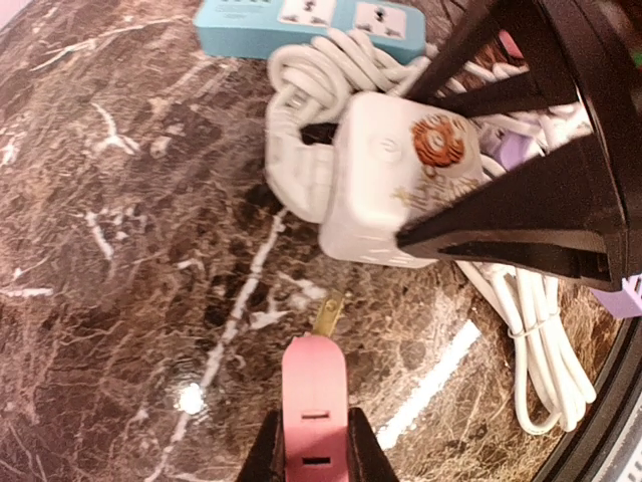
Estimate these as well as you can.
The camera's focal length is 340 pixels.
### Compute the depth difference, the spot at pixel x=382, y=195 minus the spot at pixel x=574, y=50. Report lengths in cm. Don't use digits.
Six centimetres

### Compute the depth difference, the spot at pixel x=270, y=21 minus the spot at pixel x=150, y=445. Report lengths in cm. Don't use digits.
Three centimetres

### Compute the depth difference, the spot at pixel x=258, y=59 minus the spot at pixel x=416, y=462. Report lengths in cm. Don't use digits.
Six centimetres

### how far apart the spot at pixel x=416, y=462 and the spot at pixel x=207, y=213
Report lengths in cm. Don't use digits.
Nineteen centimetres

